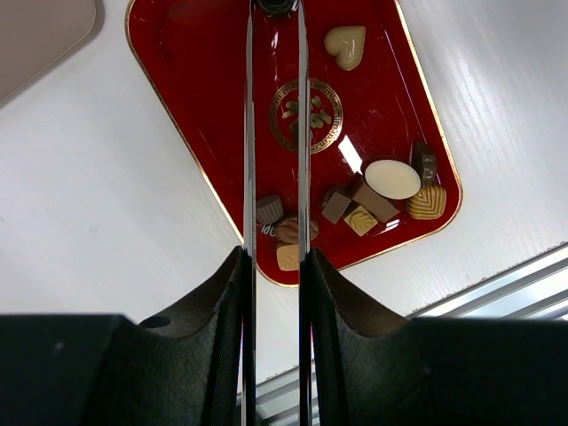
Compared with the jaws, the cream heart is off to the right.
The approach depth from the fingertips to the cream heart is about 15.1 centimeters.
